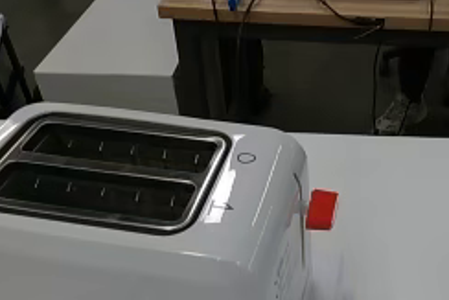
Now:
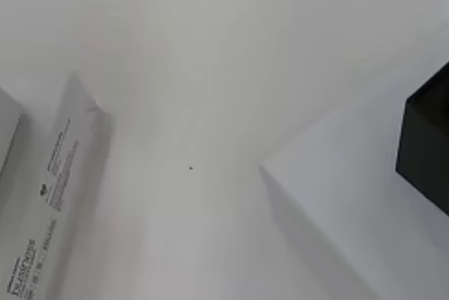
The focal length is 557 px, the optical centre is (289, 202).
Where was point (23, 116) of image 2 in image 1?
[313, 282]
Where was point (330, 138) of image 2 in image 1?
out of view
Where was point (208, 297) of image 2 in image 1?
out of view
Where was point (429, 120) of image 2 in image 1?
out of view
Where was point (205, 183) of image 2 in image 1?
out of view
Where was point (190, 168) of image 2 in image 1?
out of view
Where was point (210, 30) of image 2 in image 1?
[422, 239]
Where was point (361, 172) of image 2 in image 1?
out of view
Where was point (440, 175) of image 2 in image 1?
out of view
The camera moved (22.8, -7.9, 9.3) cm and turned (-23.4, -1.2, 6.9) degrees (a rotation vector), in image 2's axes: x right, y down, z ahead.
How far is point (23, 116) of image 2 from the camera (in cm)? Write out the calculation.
Match in image 1: (313, 282)
Lens distortion: small
Corrected for the turn = (313, 282) rotated by (23.4, 1.2, -6.9) degrees = (321, 47)
Shift in x = 321 - 23 = 298 px
Pixels from centre = 321 - 289 = 32 px
Depth = (focal length * move right - pixels from centre * move ahead) / shift = (557 * 22.8 - 32 * 9.3) / 298 = (12699.6 - 297.6) / 298 = 12402 / 298 = 41.6 cm
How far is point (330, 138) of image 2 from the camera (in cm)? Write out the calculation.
Match in image 1: out of view, so can't triangulate
Depth by eye: about 33.6 cm
